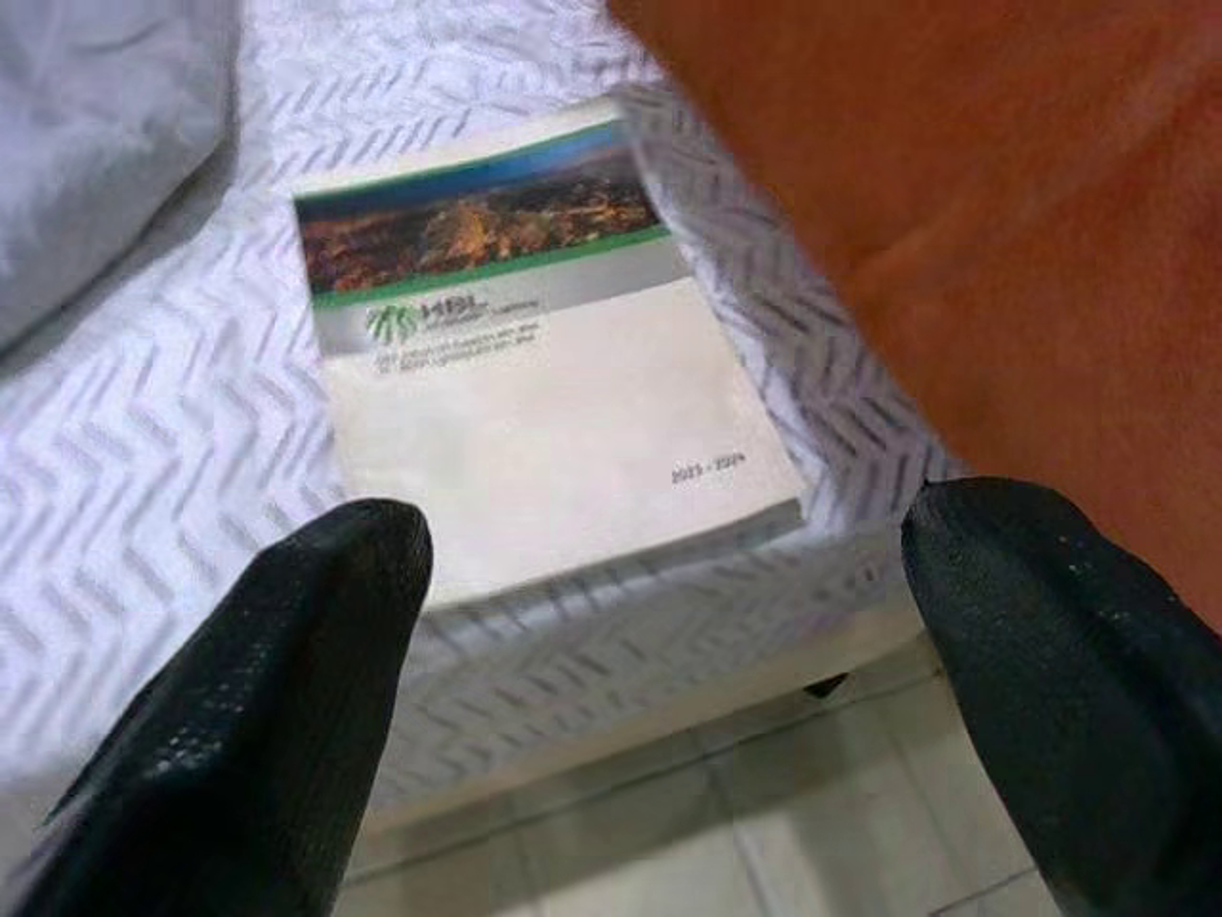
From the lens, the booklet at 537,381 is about 39 cm away.
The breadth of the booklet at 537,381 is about 20 cm.
